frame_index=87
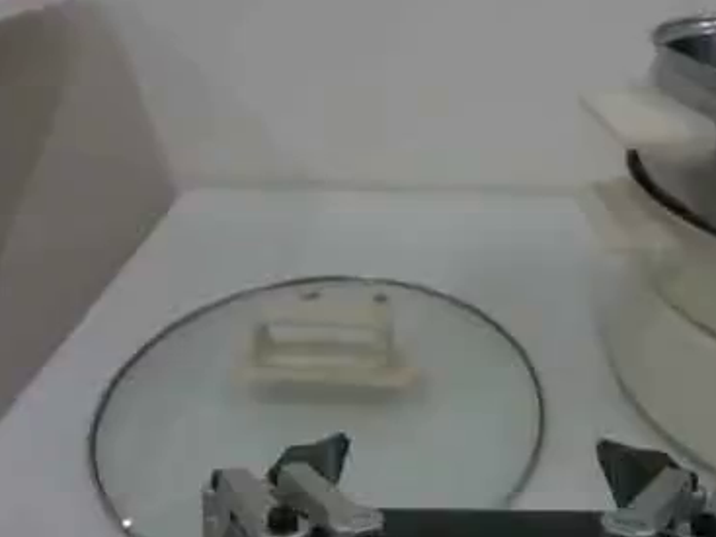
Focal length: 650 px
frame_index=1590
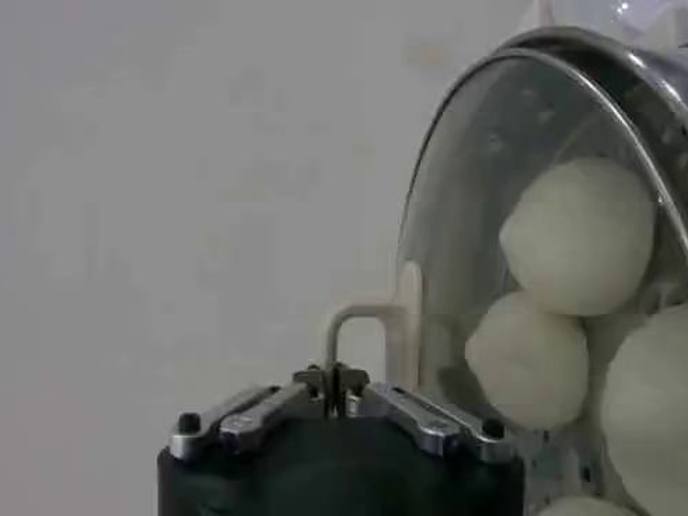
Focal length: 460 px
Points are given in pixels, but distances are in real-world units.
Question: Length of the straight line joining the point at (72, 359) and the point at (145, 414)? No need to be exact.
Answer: About 10 cm.

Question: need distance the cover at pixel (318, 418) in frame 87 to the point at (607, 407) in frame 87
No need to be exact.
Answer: About 19 cm.

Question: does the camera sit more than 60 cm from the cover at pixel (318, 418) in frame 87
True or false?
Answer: False.

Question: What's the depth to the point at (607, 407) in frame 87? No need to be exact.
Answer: About 41 cm.

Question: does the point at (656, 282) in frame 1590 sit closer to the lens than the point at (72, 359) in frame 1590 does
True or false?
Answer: True.

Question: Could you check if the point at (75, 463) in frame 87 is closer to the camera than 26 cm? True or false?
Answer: False.

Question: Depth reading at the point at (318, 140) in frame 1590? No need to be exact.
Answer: About 54 cm.

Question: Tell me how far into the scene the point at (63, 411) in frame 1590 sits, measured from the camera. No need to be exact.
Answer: About 47 cm.

